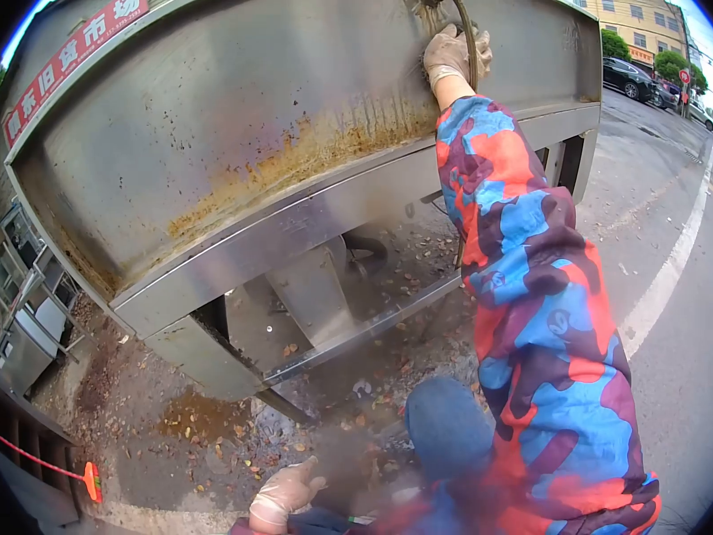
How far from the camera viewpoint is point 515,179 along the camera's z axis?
19.2 cm

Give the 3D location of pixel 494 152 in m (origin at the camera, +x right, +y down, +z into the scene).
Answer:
(0.121, -0.102, 0.203)

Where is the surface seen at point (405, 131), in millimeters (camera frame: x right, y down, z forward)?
(76, -214, 387)

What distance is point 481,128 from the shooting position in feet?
0.75

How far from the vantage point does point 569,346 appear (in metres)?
0.12

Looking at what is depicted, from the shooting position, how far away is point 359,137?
1.202ft

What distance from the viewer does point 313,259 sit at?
1.372 ft

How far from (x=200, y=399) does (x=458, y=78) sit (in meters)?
1.44

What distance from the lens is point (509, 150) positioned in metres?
0.20

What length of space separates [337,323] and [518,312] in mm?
469

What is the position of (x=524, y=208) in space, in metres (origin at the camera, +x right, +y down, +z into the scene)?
(0.127, -0.045, 0.175)

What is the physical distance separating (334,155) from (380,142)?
0.07 m

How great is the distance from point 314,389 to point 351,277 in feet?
1.97

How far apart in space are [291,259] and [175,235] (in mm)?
183

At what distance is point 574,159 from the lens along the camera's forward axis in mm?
600

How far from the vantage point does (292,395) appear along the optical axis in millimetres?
972

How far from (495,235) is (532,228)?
0.03 metres

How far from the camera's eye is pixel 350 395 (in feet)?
3.04
